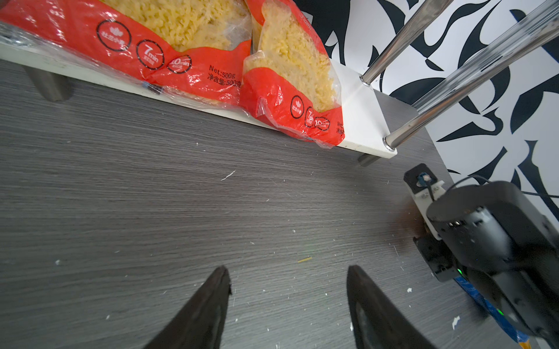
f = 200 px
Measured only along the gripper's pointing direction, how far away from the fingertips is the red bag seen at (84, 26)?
12 centimeters
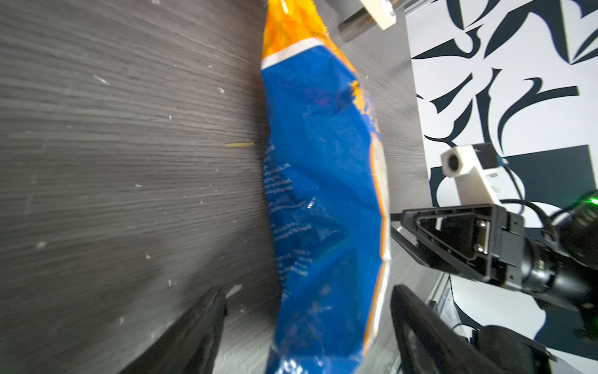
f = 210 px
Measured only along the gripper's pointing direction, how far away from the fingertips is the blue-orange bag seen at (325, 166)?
5 centimeters
